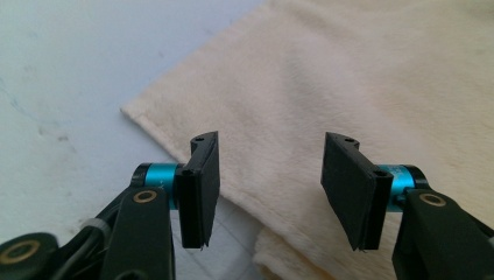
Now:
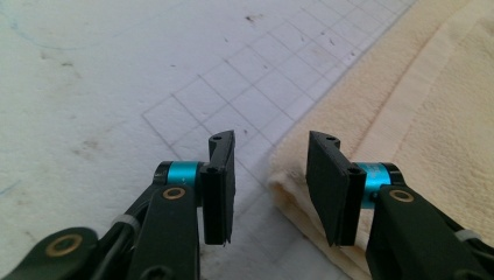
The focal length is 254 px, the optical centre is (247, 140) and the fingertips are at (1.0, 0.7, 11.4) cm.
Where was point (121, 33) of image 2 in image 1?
[114, 100]
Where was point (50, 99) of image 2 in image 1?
[47, 177]
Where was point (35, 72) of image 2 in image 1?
[33, 149]
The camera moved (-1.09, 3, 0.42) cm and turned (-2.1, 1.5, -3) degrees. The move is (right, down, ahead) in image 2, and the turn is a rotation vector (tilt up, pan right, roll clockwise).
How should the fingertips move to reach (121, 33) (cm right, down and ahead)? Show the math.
Same point in image 1: (114, 100)
Lens distortion: small
Corrected for the turn = (114, 100) rotated by (2.1, -1.5, 3) degrees = (107, 83)
Disparity in y = 83 − 33 = 50 px
Pixels from centre = 83 − 140 = -57 px
Depth = (focal length × move down − pixels from centre × move ahead) ÷ disparity = (254 × 3 − (-57) × 0.42) ÷ 50 = (762 − (-23.94)) ÷ 50 = 785.94 ÷ 50 = 15.7 cm
Right of the camera = (x − centre x) × depth ÷ focal length = (121 − 247) × 15.7 ÷ 254 = -7.8 cm
Down from the camera = (y − centre y) × depth ÷ focal length = (33 − 140) × 15.7 ÷ 254 = -6.6 cm
Offset = (right, down, depth) − fingertips = (-7.8, -6.6, 15.7) − (1.0, 0.7, 11.4) = (-8.8, -7.3, 4.3) cm
Would closing now pinch that exact spot? no
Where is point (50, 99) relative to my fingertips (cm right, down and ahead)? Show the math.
Same point in image 1: (47, 177)
Lens distortion: small
Corrected for the turn = (47, 177) rotated by (2.1, -1.5, 3) degrees = (35, 157)
Disparity in y = 157 − 99 = 58 px
Pixels from centre = 157 − 140 = 17 px
Depth = (focal length × move down − pixels from centre × move ahead) ÷ disparity = (254 × 3 − 17 × 0.42) ÷ 58 = (762 − 7.14) ÷ 58 = 754.86 ÷ 58 = 13.0 cm
Right of the camera = (x − centre x) × depth ÷ focal length = (50 − 247) × 13.0 ÷ 254 = -10.1 cm
Down from the camera = (y − centre y) × depth ÷ focal length = (99 − 140) × 13.0 ÷ 254 = -2.1 cm
Offset = (right, down, depth) − fingertips = (-10.1, -2.1, 13.0) − (1.0, 0.7, 11.4) = (-11.1, -2.8, 1.6) cm
Would closing now pinch that exact spot? no
